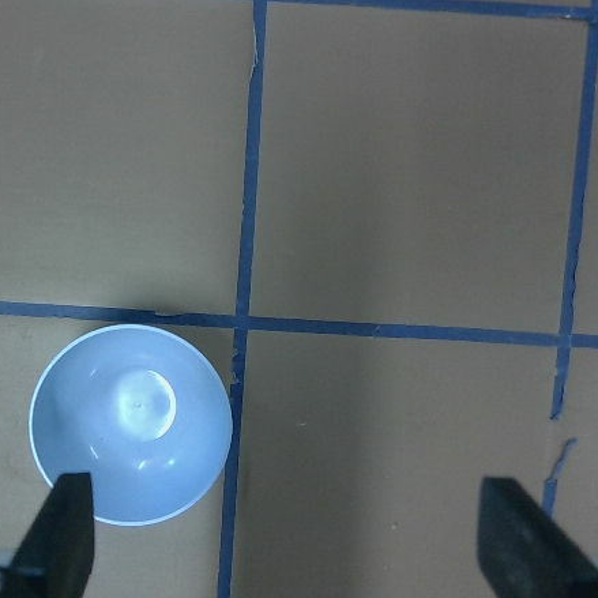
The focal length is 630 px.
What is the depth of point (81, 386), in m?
0.456
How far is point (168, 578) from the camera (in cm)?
48.6
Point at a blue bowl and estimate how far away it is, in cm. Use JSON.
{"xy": [131, 405], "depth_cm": 47.1}
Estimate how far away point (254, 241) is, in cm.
46.7
